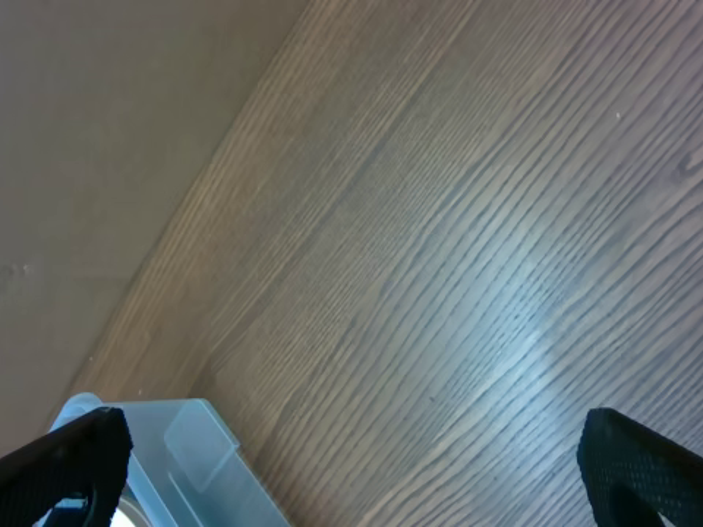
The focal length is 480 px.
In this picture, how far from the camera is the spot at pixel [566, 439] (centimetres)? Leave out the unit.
33.8
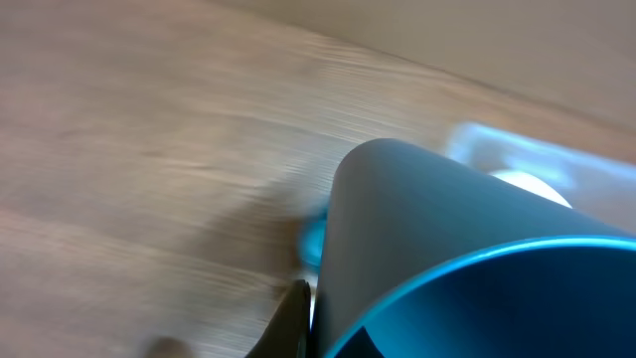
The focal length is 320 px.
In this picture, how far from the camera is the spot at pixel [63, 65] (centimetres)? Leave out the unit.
44.1
